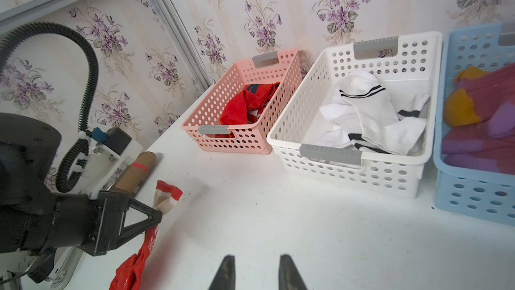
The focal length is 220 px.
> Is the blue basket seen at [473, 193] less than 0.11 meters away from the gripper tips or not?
no
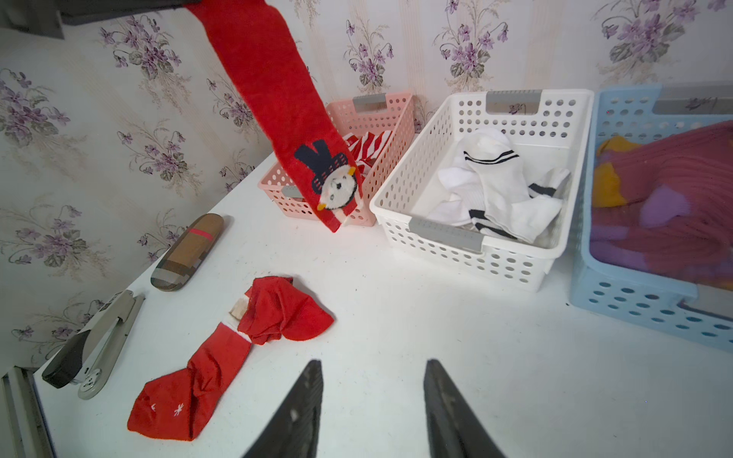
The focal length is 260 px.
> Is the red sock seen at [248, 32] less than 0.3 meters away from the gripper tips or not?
yes
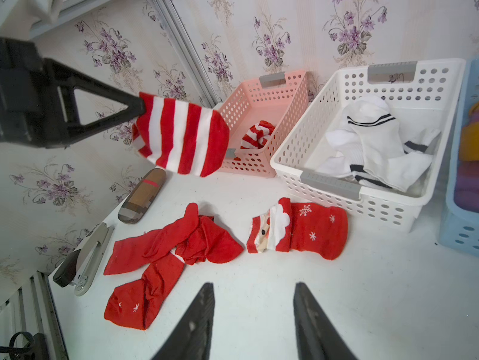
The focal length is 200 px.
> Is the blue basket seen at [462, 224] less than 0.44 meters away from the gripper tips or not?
yes
